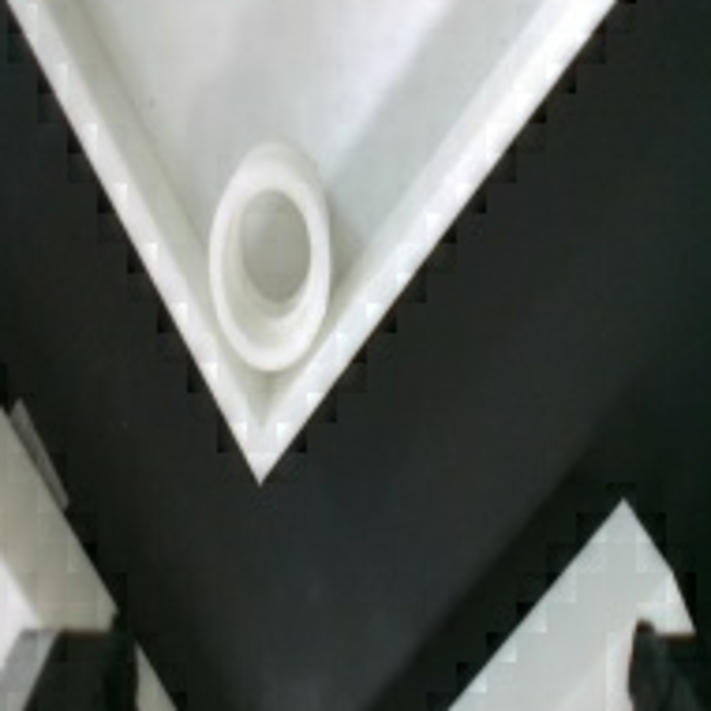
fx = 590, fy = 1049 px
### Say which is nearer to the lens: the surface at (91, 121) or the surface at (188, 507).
The surface at (91, 121) sits closer.

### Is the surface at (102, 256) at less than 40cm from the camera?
Yep

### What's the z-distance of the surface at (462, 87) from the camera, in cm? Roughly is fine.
It's about 18cm away.

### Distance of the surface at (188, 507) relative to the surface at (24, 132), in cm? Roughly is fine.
That's roughly 8cm.

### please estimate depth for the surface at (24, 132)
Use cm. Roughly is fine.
17cm from the camera.

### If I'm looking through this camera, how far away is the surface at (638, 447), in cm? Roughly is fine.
Roughly 20cm.

